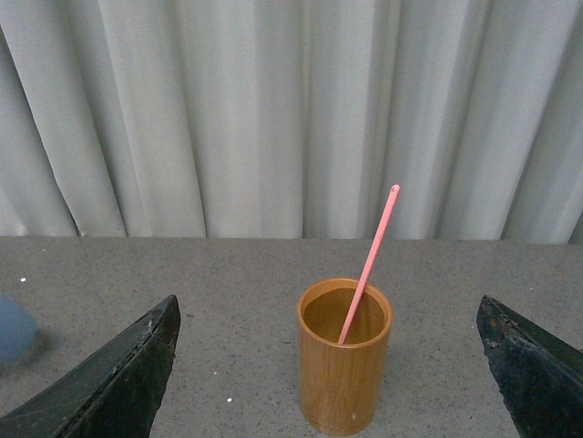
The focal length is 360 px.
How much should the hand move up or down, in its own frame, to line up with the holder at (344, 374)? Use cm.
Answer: down 18.3 centimetres
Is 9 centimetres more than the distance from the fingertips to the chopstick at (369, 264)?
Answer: no
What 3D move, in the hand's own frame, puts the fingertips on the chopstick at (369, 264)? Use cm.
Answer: right 5.8 centimetres, down 11.8 centimetres, forward 17.9 centimetres
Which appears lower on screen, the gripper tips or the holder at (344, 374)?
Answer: the holder at (344, 374)
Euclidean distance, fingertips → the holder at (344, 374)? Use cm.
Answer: 22.0 centimetres
